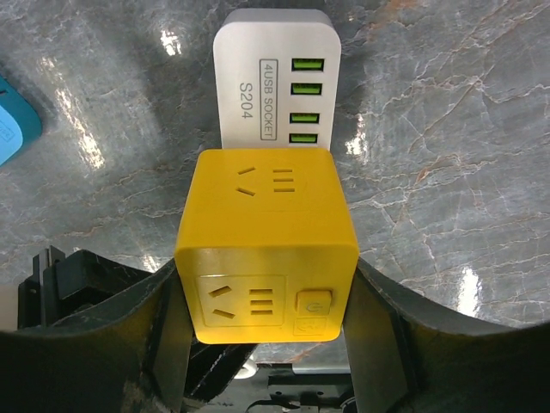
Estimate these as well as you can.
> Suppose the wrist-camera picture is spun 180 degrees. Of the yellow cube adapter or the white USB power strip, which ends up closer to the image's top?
The yellow cube adapter
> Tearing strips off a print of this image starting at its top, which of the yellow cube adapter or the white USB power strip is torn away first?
The white USB power strip
